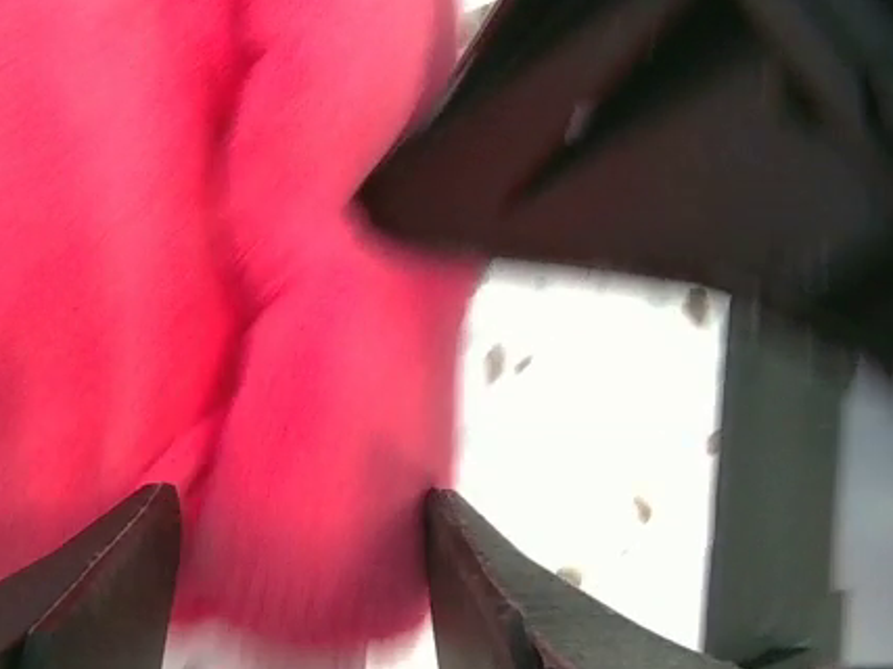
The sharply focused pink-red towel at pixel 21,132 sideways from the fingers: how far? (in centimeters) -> left: 4.8 cm
